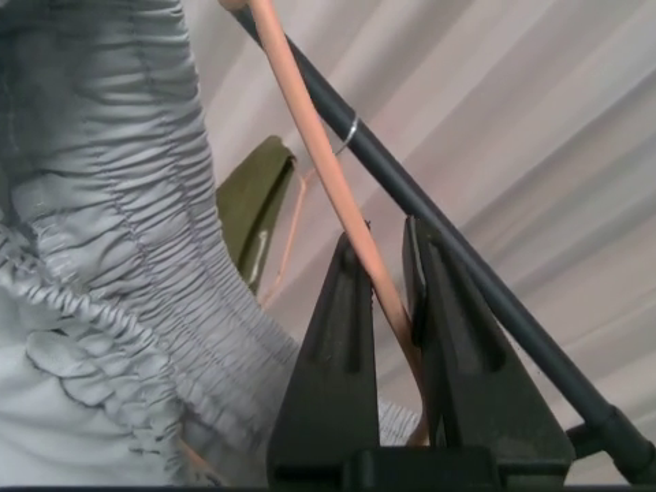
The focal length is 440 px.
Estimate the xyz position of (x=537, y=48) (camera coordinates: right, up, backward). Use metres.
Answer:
(0.419, 0.394, -0.857)

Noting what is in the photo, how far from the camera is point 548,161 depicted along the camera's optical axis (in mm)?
912

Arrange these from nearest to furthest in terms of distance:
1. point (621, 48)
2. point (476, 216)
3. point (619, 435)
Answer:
point (619, 435) → point (621, 48) → point (476, 216)

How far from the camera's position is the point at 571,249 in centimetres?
94.7

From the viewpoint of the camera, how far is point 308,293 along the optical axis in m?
1.28

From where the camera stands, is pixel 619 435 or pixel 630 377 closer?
pixel 619 435

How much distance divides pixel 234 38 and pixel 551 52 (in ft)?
2.55

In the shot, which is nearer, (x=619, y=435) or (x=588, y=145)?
(x=619, y=435)

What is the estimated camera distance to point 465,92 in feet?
3.10

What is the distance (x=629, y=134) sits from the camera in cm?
83.2

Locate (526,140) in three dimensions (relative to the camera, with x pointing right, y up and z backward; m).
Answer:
(0.422, 0.224, -0.915)

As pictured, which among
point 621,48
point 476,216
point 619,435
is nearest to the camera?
point 619,435

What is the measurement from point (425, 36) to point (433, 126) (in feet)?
0.63

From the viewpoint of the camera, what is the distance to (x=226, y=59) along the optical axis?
47.81 inches

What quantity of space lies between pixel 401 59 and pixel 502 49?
218 mm

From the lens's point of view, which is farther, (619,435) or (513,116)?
(513,116)

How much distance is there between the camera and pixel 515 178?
37.44 inches

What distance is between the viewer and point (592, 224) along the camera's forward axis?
91.1 cm

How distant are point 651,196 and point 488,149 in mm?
334

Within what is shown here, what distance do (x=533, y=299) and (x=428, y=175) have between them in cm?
38.6

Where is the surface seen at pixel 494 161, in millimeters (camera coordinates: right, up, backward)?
(368, 186, -960)

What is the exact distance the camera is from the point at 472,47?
0.91 meters

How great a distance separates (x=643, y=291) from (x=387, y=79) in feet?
2.40
